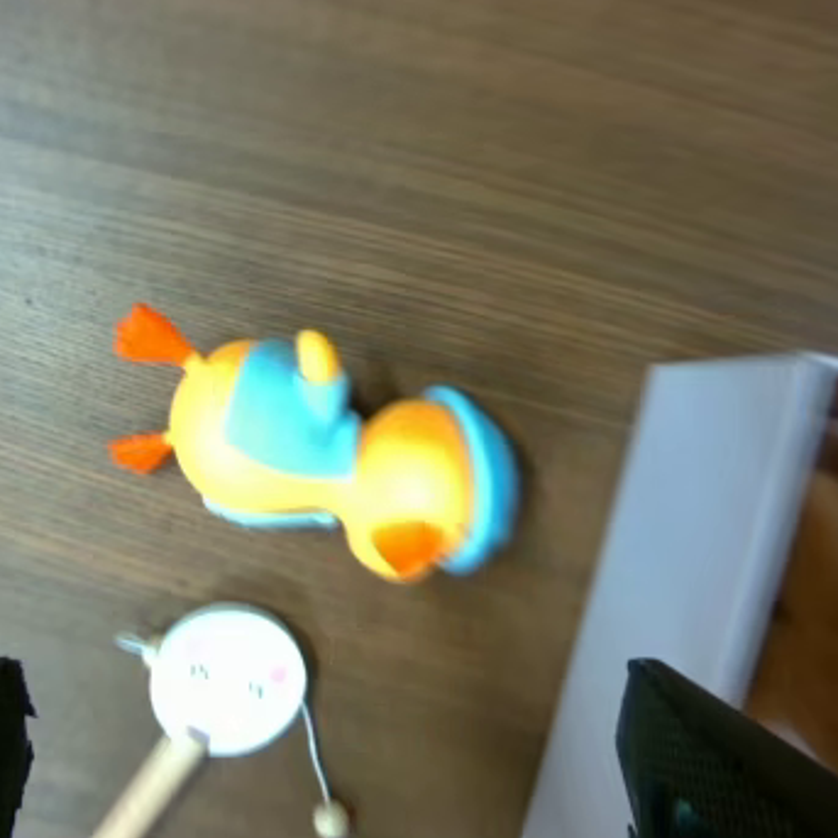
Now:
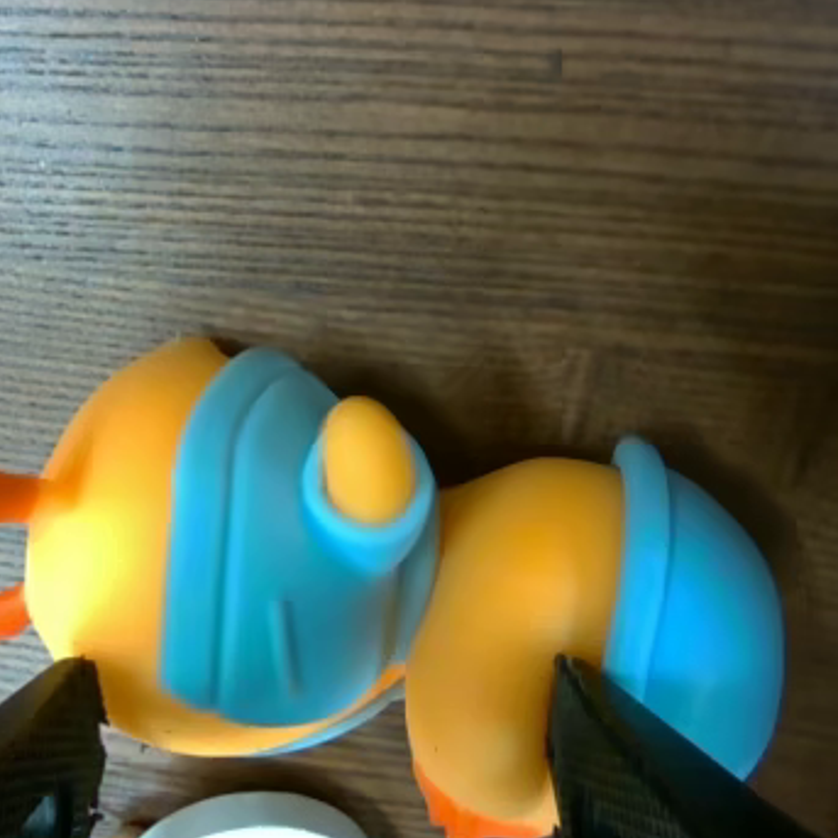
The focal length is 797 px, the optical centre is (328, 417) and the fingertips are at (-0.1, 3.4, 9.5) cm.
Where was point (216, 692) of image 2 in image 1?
[248, 443]
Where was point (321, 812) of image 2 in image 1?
[276, 617]
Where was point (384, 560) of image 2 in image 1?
[323, 408]
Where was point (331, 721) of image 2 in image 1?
[300, 488]
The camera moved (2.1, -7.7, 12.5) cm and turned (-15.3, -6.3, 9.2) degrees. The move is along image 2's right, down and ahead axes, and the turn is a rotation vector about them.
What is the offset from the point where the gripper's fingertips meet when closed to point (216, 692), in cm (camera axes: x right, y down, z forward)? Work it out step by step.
Match in image 1: (248, 443)
Lens distortion: small
With the camera's turn undone = (248, 443) rotated by (15.3, 6.3, -9.2) degrees = (323, 234)
Shift in y = 234 − 692 = -458 px
Pixels from centre = 234 − 417 = -183 px
Depth = (focal length × move down − pixels from centre × move ahead) / shift = (797 × (-7.7) − (-183) × 12.5) / (-458) = (-6136.9 − (-2287.5)) / (-458) = -3849.4 / (-458) = 8.4 cm
Right of the camera = (x − centre x) × depth / focal length = (216 − 328) × 8.4 / 797 = -1.2 cm
Down from the camera = (y − centre y) × depth / focal length = (692 − 417) × 8.4 / 797 = 2.9 cm
Offset = (right, down, depth) − fingertips = (-1.2, 2.9, 8.4) − (-0.1, 3.4, 9.5) = (-1.1, -0.5, -1.1) cm
Would closing now pinch that exact spot? yes
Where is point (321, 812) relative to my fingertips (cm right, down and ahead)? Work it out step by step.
Match in image 1: (276, 617)
Lens distortion: small
With the camera's turn undone = (276, 617) rotated by (15.3, 6.3, -9.2) degrees = (379, 399)
Shift in y = 399 − 812 = -413 px
Pixels from centre = 399 − 417 = -18 px
Depth = (focal length × move down − pixels from centre × move ahead) / shift = (797 × (-7.7) − (-18) × 12.5) / (-413) = (-6136.9 − (-225)) / (-413) = -5911.9 / (-413) = 14.3 cm
Right of the camera = (x − centre x) × depth / focal length = (321 − 328) × 14.3 / 797 = -0.1 cm
Down from the camera = (y − centre y) × depth / focal length = (812 − 417) × 14.3 / 797 = 7.1 cm
Offset = (right, down, depth) − fingertips = (-0.1, 7.1, 14.3) − (-0.1, 3.4, 9.5) = (0.0, 3.7, 4.8) cm
Would closing now pinch that exact spot? no
